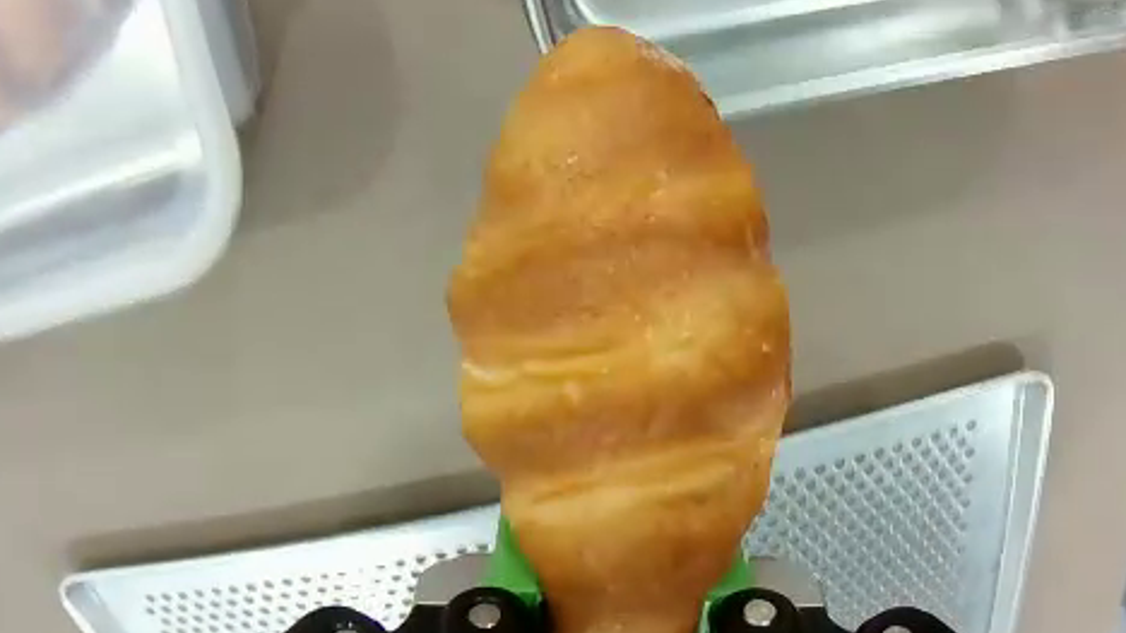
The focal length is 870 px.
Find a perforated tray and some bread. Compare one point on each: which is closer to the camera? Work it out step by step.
Perforated tray: at (908, 504), depth ≈ 33.6 cm
Bread: at (619, 299), depth ≈ 10.6 cm
Comparison: 10.6 < 33.6
Closer: bread
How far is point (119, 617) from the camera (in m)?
0.308
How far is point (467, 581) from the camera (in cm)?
11.2
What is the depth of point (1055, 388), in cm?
32.5
